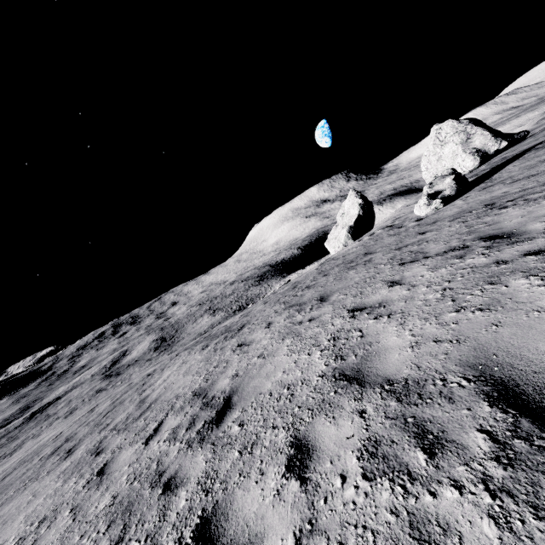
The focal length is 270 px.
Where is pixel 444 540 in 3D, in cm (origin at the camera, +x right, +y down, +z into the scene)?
(95, 148, 151)

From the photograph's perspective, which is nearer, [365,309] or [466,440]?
[466,440]

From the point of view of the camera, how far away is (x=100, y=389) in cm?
6259

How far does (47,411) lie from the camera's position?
227 ft

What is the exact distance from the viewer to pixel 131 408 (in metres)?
8.73

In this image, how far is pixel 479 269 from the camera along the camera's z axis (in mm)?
4195

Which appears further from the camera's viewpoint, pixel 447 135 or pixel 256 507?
pixel 447 135

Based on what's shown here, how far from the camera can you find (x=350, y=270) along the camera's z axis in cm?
952

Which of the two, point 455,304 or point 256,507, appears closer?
point 256,507

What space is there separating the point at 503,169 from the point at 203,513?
600 inches

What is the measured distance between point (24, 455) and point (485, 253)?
734 inches

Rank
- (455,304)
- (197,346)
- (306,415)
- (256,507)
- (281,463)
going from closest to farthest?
(256,507)
(281,463)
(306,415)
(455,304)
(197,346)

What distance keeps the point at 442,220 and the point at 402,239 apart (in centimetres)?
135

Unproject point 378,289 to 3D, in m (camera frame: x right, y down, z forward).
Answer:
(2.31, 0.36, 5.93)

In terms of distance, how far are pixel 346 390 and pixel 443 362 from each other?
43.6 inches

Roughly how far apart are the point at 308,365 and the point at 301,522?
2423 mm

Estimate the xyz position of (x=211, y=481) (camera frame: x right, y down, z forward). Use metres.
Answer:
(-0.70, 2.39, 3.12)

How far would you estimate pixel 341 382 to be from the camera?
347cm

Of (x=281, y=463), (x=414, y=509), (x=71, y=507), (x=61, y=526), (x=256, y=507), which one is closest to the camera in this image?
(x=414, y=509)

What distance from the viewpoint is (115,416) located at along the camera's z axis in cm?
889

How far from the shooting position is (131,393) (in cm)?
1133

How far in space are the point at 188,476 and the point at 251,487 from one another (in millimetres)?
1258

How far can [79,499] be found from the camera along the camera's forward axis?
4594 mm
